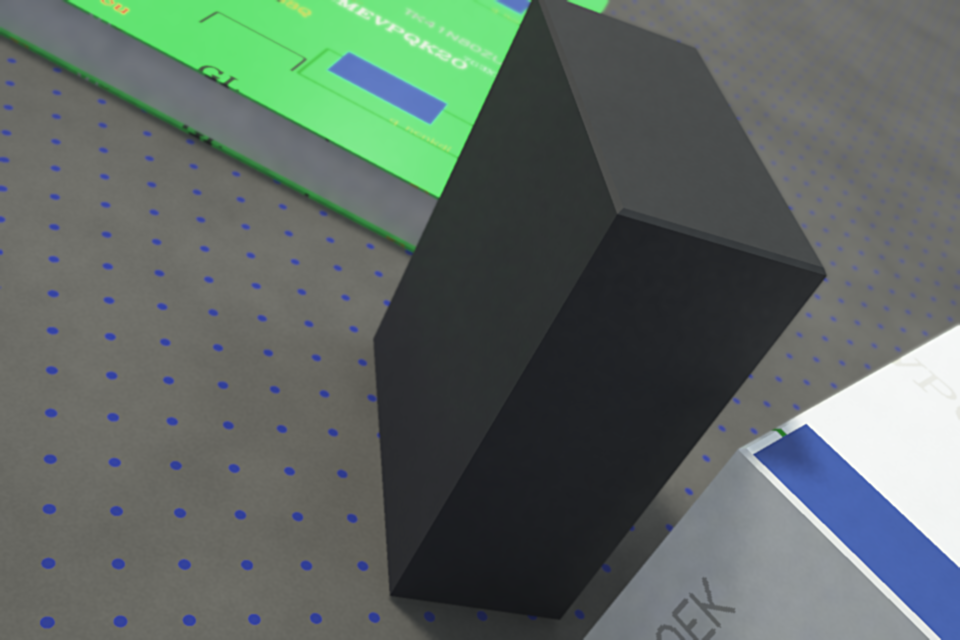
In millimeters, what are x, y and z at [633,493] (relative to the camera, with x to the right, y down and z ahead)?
(29, 32, 197)

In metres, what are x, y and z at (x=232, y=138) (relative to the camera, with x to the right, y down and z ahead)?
(-0.071, -0.052, 0.302)

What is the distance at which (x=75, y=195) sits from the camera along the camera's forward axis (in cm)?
26.3

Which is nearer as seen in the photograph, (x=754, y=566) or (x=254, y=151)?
(x=754, y=566)

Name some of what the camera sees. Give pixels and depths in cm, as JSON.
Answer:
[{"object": "box", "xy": [574, 313], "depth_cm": 16.6}]

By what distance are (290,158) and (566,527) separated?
0.486ft

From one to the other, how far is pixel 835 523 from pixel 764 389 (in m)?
0.158

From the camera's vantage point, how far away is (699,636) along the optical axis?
0.621ft

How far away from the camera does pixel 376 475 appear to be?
233mm

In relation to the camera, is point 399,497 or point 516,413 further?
point 399,497

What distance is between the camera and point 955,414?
0.214 metres

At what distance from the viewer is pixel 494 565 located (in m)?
0.207

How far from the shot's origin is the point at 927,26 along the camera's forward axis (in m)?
0.803

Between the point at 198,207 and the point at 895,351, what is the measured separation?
0.814 feet

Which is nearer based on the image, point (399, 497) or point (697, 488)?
point (399, 497)

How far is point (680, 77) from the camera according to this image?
0.672 ft

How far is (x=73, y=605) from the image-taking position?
7.19 inches
